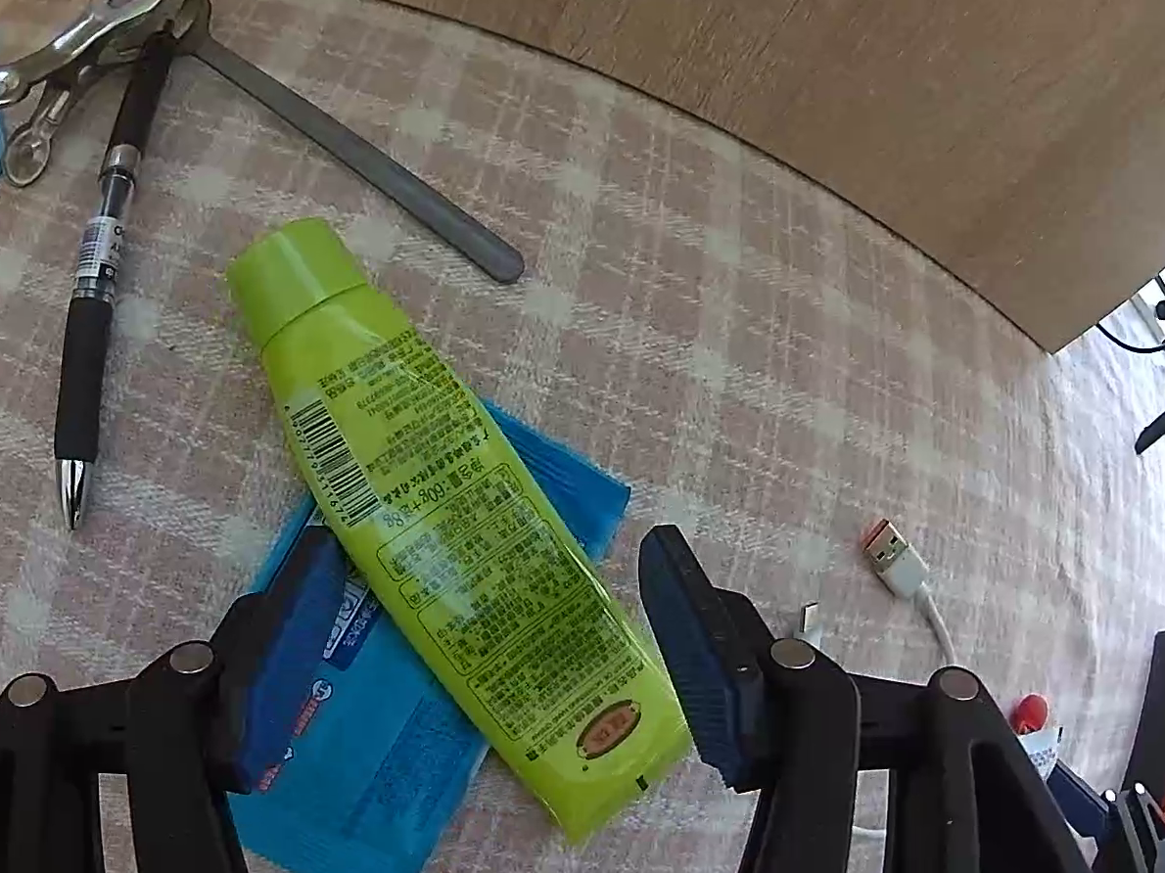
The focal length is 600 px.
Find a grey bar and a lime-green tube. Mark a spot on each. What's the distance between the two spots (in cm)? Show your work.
Grey bar: at (356, 156), depth ≈ 13.8 cm
Lime-green tube: at (444, 518), depth ≈ 10.6 cm
Offset across the image ≈ 8.3 cm
Depth offset = 13.8 − 10.6 = 3.2 cm
Straight-line distance = √(offset across the image² + depth offset²) = √(8.3² + 3.2²) = 8.9 cm
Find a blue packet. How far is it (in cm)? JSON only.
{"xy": [386, 772], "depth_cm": 10.0}
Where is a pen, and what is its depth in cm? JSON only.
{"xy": [97, 322], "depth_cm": 11.0}
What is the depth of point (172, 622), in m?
0.103
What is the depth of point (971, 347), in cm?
17.5
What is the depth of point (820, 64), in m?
0.146
